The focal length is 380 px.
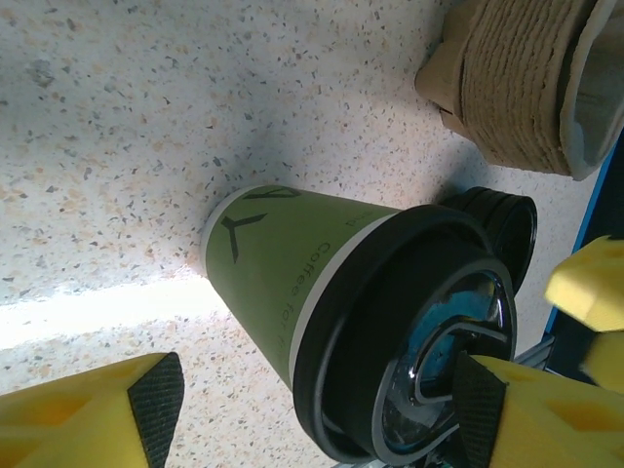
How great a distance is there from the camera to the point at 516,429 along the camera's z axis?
65mm

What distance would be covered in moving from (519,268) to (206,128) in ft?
0.890

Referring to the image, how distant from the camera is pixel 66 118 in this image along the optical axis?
138 millimetres

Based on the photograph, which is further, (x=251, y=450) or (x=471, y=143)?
(x=471, y=143)

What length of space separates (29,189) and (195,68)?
8.0 centimetres

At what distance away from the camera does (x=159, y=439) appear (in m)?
0.081

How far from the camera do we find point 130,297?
17.3cm

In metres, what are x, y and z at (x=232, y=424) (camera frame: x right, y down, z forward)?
(-0.050, 0.120, 0.237)

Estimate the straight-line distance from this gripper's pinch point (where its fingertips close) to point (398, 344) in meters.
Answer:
0.021

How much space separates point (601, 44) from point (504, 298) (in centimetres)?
19.6

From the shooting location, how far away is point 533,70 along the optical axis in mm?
172

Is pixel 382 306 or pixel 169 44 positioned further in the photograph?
pixel 169 44

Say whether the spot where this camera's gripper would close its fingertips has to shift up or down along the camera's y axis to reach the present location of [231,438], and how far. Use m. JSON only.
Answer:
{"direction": "down", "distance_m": 0.096}

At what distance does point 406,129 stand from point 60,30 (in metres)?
0.195

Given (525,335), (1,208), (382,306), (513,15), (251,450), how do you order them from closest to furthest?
1. (382,306)
2. (1,208)
3. (513,15)
4. (251,450)
5. (525,335)

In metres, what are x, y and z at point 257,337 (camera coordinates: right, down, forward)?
(-0.019, 0.037, 0.134)

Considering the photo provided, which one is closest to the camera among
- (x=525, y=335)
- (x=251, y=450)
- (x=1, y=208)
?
(x=1, y=208)

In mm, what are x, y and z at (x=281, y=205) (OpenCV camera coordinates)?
(-12, -12, 155)

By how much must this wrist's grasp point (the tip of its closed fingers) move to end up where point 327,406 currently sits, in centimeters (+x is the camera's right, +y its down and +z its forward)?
(0.3, 1.3, 1.0)

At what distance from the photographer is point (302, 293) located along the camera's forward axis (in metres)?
0.111

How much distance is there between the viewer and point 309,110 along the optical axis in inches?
7.95

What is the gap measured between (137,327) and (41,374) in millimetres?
41

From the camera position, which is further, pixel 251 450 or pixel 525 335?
pixel 525 335

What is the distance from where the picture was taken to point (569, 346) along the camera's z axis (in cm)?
63.1

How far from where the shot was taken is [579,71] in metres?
0.162

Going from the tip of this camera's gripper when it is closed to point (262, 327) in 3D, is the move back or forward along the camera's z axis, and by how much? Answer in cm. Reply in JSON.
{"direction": "forward", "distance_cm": 3.3}

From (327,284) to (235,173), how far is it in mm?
101
